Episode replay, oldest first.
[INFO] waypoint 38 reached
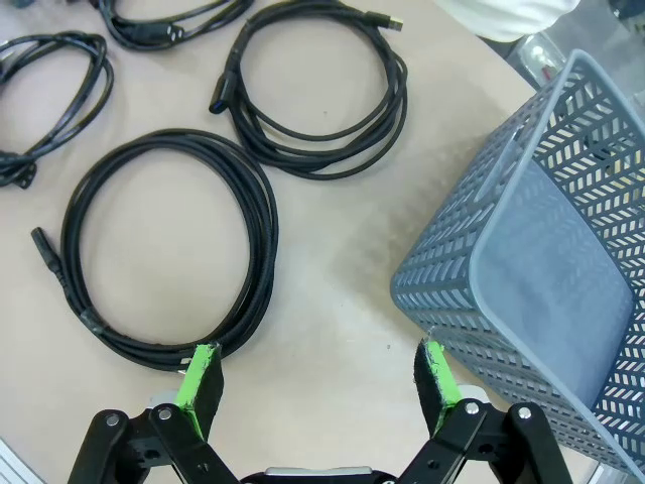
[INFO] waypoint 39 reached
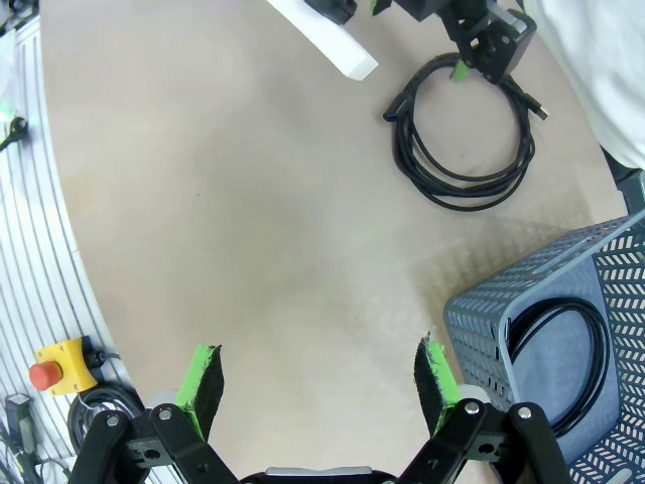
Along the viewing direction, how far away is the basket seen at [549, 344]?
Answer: Around 33.4 centimeters.
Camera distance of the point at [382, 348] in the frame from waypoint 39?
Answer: Around 32.9 centimeters.
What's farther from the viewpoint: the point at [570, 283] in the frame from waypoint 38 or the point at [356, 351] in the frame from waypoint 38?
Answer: The point at [570, 283] in the frame from waypoint 38.
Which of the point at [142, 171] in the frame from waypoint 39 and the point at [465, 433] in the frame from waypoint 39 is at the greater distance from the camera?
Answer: The point at [142, 171] in the frame from waypoint 39.
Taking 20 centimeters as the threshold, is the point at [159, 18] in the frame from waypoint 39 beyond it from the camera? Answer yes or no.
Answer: Yes.
